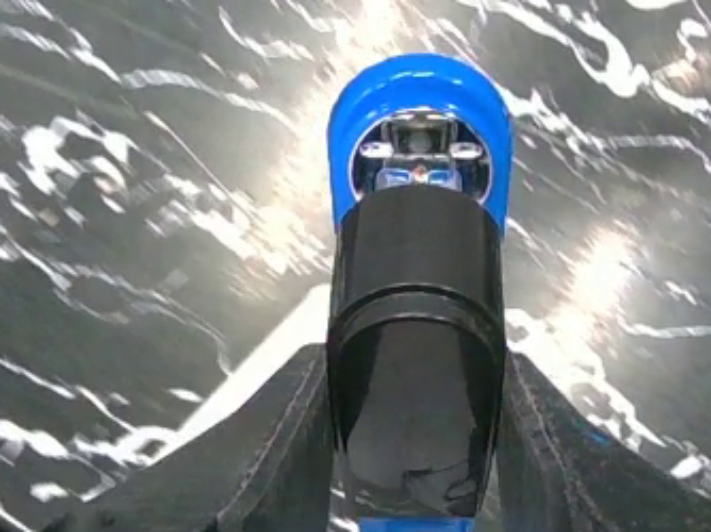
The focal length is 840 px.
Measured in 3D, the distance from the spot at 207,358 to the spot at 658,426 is 19.8 cm.
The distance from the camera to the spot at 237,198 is 35.8 cm.
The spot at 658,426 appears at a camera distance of 35.9 cm.
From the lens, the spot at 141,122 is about 35.8 cm away.
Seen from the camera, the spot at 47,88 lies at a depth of 35.8 cm.
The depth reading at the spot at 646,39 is 35.8 cm.
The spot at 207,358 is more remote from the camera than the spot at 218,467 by 26.8 cm.
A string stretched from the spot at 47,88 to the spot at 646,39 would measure 25.7 cm.
